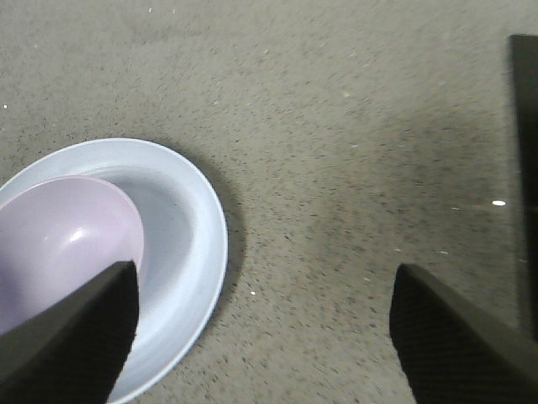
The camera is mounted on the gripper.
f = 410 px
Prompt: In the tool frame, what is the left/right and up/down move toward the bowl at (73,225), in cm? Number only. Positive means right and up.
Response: [-16.9, -8.7]

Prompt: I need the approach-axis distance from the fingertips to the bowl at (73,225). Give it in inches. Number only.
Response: 8.9

